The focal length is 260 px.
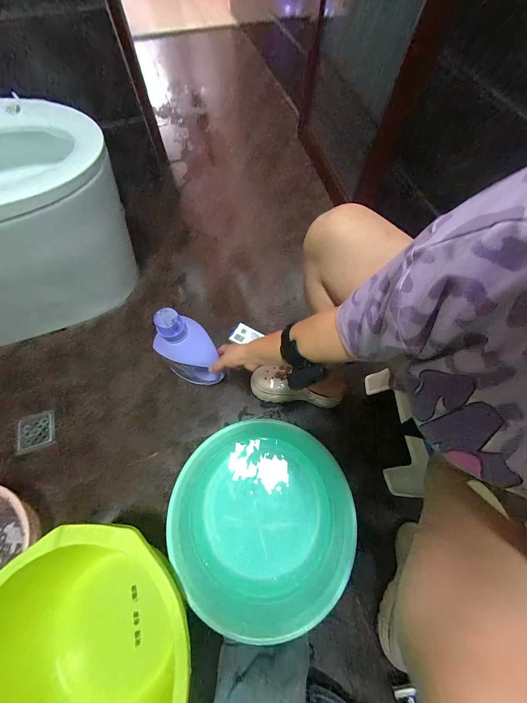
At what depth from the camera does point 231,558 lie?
1.859ft

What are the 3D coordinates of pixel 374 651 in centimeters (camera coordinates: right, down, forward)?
(23.5, 63.7, 54.3)

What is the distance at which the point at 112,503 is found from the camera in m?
0.657

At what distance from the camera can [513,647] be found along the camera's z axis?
221mm

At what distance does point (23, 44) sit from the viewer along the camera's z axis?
646mm

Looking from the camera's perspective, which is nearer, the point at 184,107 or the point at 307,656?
the point at 307,656

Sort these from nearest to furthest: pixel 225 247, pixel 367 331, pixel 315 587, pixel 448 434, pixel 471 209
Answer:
pixel 471 209
pixel 448 434
pixel 367 331
pixel 315 587
pixel 225 247

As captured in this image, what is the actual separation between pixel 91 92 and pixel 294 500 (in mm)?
1292

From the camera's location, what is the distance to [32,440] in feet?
2.353

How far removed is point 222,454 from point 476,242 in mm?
653

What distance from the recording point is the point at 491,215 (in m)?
0.181

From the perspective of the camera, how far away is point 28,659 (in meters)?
0.497

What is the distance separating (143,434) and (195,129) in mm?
1632

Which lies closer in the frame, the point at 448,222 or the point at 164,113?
the point at 448,222

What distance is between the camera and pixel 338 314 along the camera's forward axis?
394 millimetres

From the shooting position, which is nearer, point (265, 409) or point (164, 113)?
point (265, 409)

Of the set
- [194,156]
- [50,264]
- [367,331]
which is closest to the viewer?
[367,331]

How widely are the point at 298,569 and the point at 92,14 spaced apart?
4.686ft

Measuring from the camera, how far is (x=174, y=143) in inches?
46.09

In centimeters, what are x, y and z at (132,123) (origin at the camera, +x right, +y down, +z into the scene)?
(-45.6, -79.2, 89.0)

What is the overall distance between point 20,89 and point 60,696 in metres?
1.434

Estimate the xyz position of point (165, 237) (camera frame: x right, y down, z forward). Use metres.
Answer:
(-0.401, -0.468, 1.051)

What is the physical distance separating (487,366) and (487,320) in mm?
45
